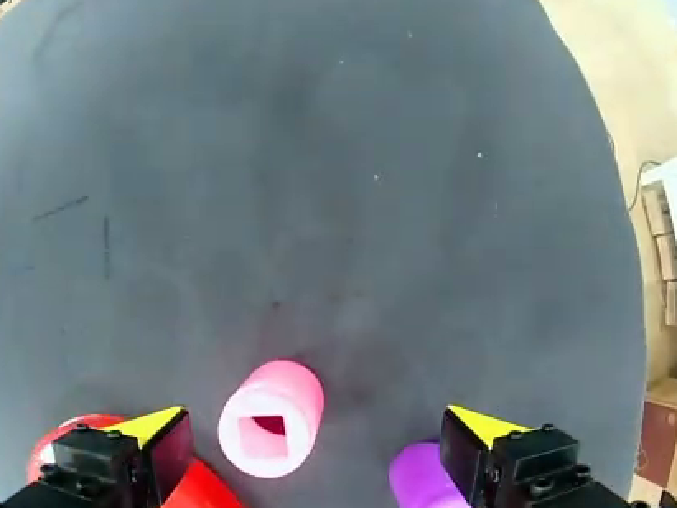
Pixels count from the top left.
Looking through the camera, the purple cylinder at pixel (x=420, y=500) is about 4 inches away.
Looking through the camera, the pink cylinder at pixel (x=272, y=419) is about 4 inches away.
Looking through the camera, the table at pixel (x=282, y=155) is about 7 inches away.
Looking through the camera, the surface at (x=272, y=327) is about 6 inches away.
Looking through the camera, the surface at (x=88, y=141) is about 7 inches away.
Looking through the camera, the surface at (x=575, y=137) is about 7 inches away.
